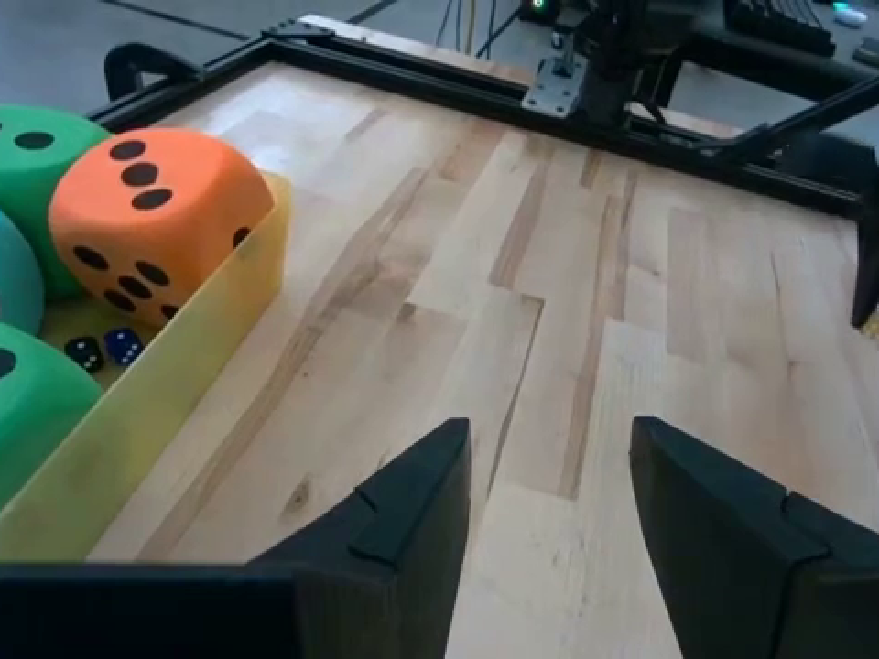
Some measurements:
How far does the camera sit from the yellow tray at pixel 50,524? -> Its depth is about 20 cm.
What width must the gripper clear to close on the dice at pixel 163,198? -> About 10 cm.
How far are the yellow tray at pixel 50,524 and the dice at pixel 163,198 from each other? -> Close to 15 cm.
